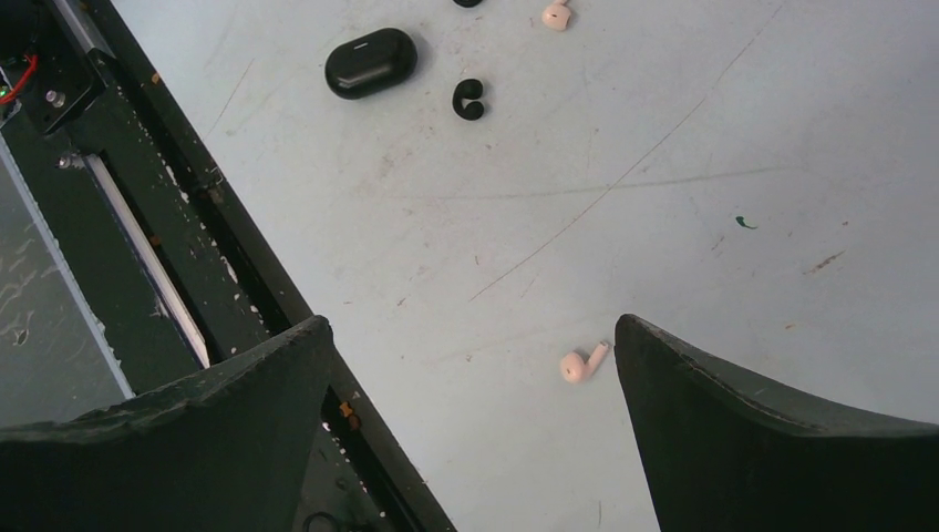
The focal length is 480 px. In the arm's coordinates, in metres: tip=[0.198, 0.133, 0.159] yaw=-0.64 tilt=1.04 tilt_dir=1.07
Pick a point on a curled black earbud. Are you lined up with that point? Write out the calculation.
Curled black earbud: pixel (467, 91)
Spot straight below the gripper: (532, 329)
Gap right in the picture ~ -0.036 m
Gap up in the picture ~ 0.155 m
Picture right, in the arm's axes = (cos(yaw), sin(yaw)) = (cos(-0.64), sin(-0.64)) = (0.802, -0.597)
Picture up, in the arm's axes = (-sin(yaw), cos(yaw)) = (0.597, 0.802)
Move = gap right * picture right + gap up * picture up = -0.036 * (0.802, -0.597) + 0.155 * (0.597, 0.802) = (0.064, 0.146) m
Target = tip + move = (0.198, 0.133) + (0.064, 0.146) = (0.262, 0.279) m
Length of the move = sqrt(0.064**2 + 0.146**2) = 0.159 m
Lined up (within 0.02 m)? 0.159 >= 0.02, so no
